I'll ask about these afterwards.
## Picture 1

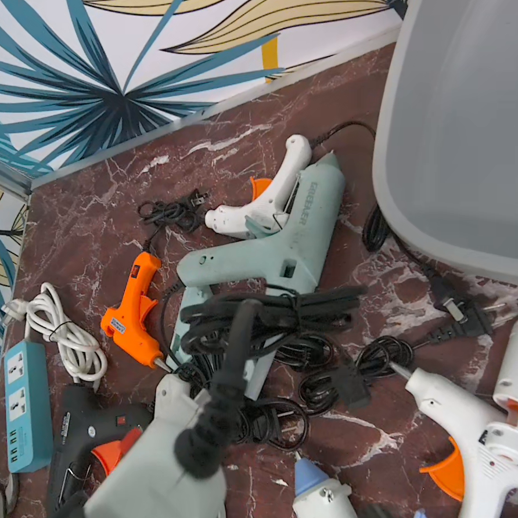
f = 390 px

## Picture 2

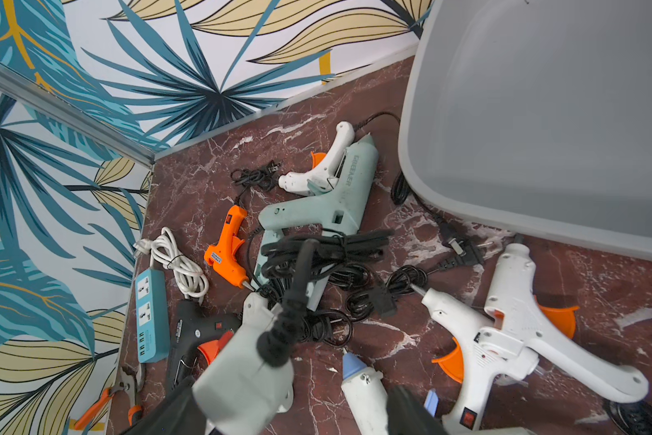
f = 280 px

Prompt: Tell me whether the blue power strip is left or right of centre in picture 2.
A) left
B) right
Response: A

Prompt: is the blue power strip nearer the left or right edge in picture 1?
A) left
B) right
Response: A

